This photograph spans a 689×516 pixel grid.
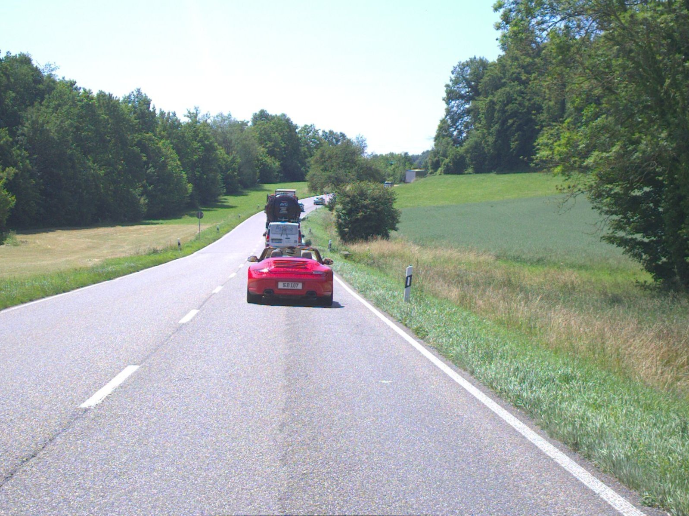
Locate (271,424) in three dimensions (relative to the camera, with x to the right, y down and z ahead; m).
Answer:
(-0.58, 1.33, 11.88)

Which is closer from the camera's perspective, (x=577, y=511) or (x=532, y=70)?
(x=577, y=511)

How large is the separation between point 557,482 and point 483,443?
1.80m

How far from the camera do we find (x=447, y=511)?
327 inches

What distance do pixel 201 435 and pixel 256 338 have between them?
405 inches

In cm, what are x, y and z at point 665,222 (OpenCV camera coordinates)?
(1383, -154, 6373)

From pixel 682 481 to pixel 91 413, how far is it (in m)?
5.37

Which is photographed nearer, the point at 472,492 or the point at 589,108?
the point at 472,492

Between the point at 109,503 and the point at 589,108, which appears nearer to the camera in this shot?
the point at 109,503

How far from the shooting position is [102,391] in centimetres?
1387

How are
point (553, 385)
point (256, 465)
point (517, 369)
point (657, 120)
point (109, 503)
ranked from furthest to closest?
1. point (657, 120)
2. point (517, 369)
3. point (553, 385)
4. point (256, 465)
5. point (109, 503)

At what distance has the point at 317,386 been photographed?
14.9m

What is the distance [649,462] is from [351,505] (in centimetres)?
231

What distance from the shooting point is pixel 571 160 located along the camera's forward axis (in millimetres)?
59796

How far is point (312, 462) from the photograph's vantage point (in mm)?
9882

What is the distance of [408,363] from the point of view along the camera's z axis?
18.2m

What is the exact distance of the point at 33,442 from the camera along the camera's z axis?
417 inches

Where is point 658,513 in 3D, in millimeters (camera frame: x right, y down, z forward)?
(1779, 1439, 8394)

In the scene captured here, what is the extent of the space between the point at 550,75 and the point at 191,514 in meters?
56.5

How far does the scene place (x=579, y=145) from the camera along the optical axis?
60.5 meters

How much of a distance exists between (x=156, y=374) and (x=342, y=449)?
543cm

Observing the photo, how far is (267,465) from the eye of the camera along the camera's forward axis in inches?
384

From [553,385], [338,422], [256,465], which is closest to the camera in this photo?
[256,465]
